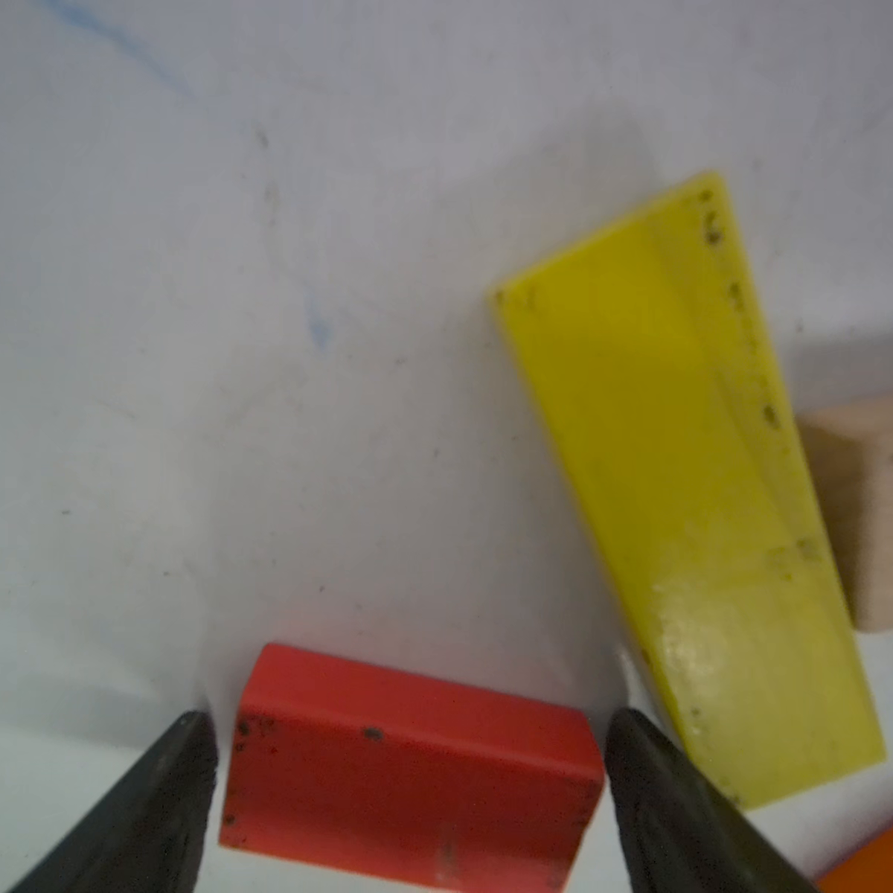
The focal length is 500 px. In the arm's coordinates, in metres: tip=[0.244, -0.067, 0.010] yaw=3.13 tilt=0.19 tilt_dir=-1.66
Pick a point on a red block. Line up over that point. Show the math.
Red block: at (401, 776)
Going straight down, the gripper lands at: (399, 732)
Gap right in the picture ≈ 0.001 m
Gap up in the picture ≈ 0.009 m, ignoring height (the point only appears below the landing spot because of the viewpoint)
Picture right, in the arm's axes = (cos(yaw), sin(yaw)) = (cos(3.13), sin(3.13)) = (-1.000, 0.012)
Picture up, in the arm's axes = (-sin(yaw), cos(yaw)) = (-0.012, -1.000)
Move = gap right × picture right + gap up × picture up = 0.001 × (-1.000, 0.012) + 0.009 × (-0.012, -1.000) = (-0.001, -0.009) m
Goal = tip + move = (0.244, -0.067) + (-0.001, -0.009) = (0.243, -0.076) m
Distance to move = √((-0.001)² + (-0.009)²) = 0.009 m
Lined up to begin with (within 0.02 m)? 0.009 < 0.02, so yes
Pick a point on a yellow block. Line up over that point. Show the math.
Yellow block: at (635, 330)
Going straight down, the gripper lands at: (399, 732)
Gap right in the picture ≈ 0.028 m
Gap up in the picture ≈ 0.070 m
Picture right, in the arm's axes = (cos(yaw), sin(yaw)) = (cos(3.13), sin(3.13)) = (-1.000, 0.012)
Picture up, in the arm's axes = (-sin(yaw), cos(yaw)) = (-0.012, -1.000)
Move = gap right × picture right + gap up × picture up = 0.028 × (-1.000, 0.012) + 0.070 × (-0.012, -1.000) = (-0.029, -0.070) m
Goal = tip + move = (0.244, -0.067) + (-0.029, -0.070) = (0.215, -0.137) m
Distance to move = √((-0.029)² + (-0.070)²) = 0.076 m
Lined up to begin with (within 0.02 m)? 0.076 ≥ 0.02, so no
